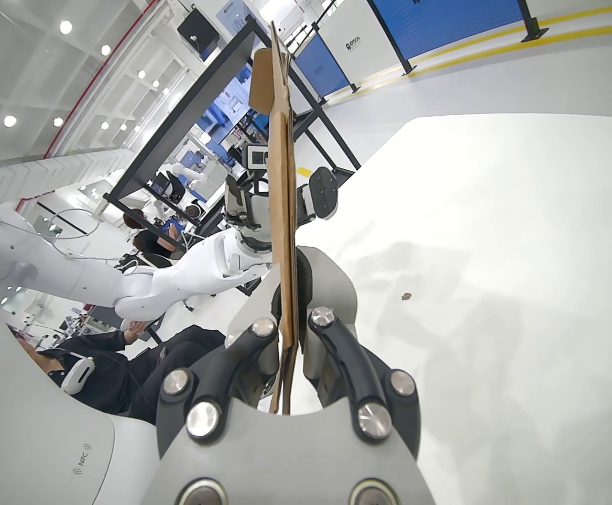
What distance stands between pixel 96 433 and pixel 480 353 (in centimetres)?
49.7

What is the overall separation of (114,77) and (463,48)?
17.049 ft

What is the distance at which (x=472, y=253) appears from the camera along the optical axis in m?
0.286

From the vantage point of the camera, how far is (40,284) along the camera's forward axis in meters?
0.379

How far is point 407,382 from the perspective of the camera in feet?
0.219

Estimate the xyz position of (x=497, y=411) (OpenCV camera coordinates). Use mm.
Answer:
(170, 139, 186)

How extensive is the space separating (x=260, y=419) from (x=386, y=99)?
308.1cm

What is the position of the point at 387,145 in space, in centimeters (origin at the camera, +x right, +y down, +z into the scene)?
(23.3, -27.4, 60.5)

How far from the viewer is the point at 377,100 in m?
2.629

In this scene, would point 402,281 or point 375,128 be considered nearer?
point 402,281

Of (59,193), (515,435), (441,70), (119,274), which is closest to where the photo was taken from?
(515,435)

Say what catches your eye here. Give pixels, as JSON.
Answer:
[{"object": "carton", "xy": [279, 191]}]

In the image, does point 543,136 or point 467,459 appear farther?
point 543,136

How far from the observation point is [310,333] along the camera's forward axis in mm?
82

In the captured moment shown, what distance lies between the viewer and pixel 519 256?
24.5 cm

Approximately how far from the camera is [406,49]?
2.190 metres

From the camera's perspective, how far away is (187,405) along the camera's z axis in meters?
0.063

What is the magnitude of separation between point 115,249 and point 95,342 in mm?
3943
